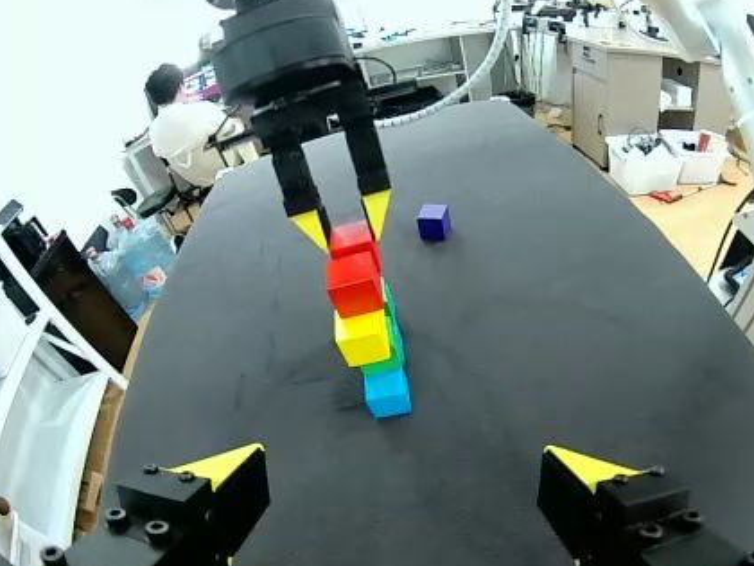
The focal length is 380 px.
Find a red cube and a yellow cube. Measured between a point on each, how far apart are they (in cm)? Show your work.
Red cube: pixel (354, 274), depth: about 24.1 cm
Yellow cube: pixel (361, 336), depth: about 24.4 cm
Gap in the image plane: about 4.1 cm
Depth gap = 24.4 - 24.1 = 0.3 cm
Straight-line distance = sqrt(gap in the image plane^2 + depth gap^2) = sqrt(4.1^2 + 0.3^2) = 4.1 cm
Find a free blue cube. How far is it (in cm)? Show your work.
Position in the image: (386, 387)
Edges: (365, 398), (409, 390)
Size in pixels = sqrt((409 - 365)^2 + (398 - 390)^2) = 45 px
True size: about 3.4 cm
Depth = focal length * true size / size in pixels = 380 * 3.4 / 45 = 28.7 cm
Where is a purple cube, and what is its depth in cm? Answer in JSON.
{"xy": [433, 223], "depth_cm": 41.9}
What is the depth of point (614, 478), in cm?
8.0
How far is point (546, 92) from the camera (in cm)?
229.6
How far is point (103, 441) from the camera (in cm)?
124.7
